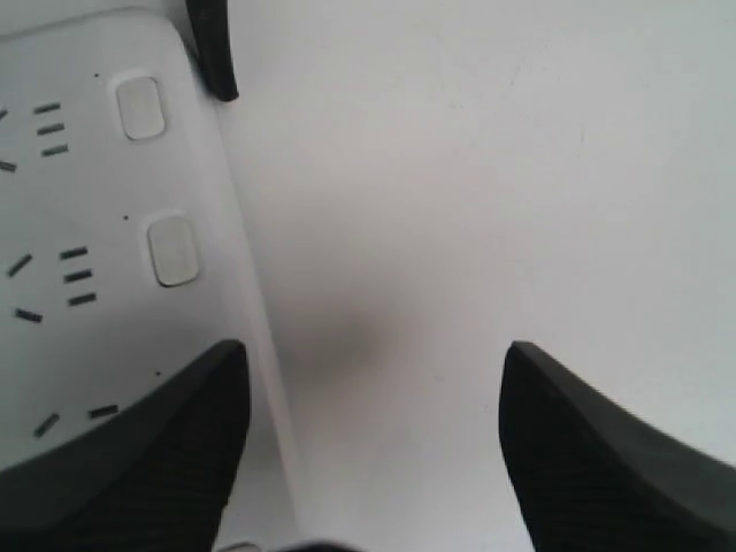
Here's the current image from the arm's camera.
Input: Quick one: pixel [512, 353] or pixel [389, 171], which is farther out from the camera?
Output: pixel [389, 171]
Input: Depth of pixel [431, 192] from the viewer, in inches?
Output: 7.1 in
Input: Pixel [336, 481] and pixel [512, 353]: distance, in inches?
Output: 3.1 in
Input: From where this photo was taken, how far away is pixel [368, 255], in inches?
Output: 6.9 in
